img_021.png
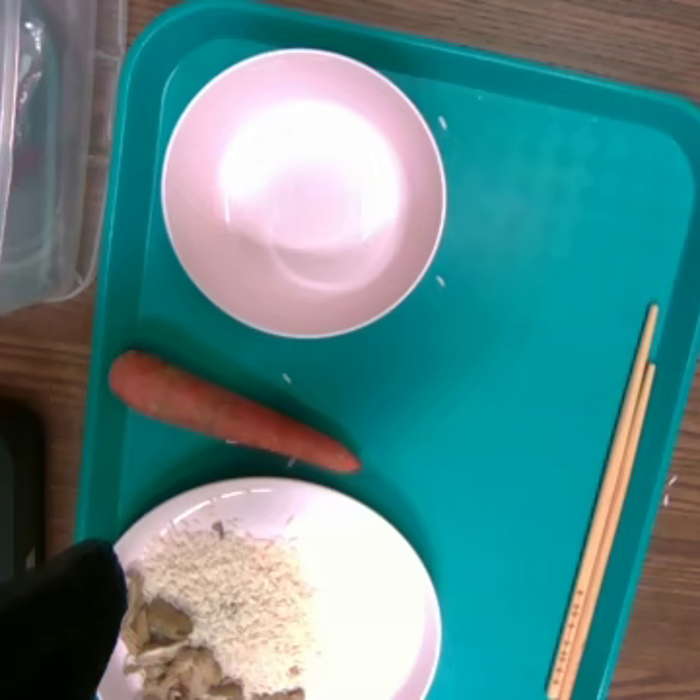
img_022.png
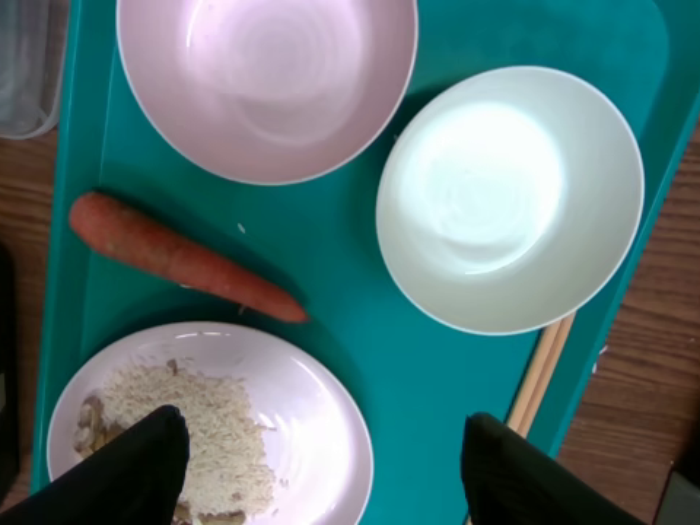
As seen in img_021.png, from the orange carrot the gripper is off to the right.
